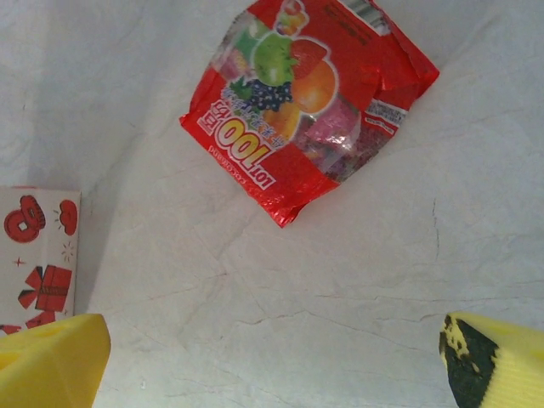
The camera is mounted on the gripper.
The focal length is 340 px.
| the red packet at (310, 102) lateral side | Right. |
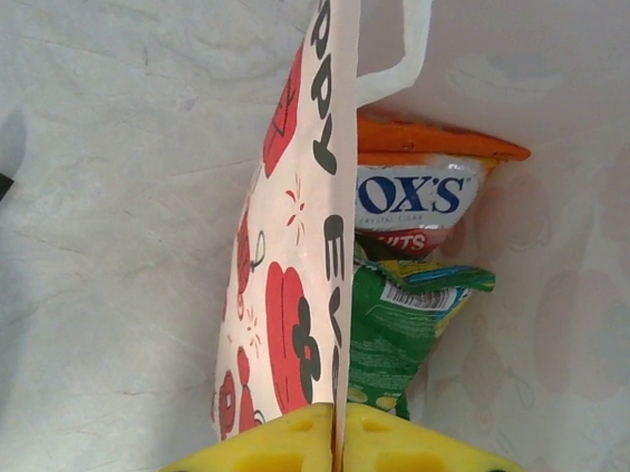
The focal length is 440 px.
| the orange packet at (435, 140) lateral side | Right. |
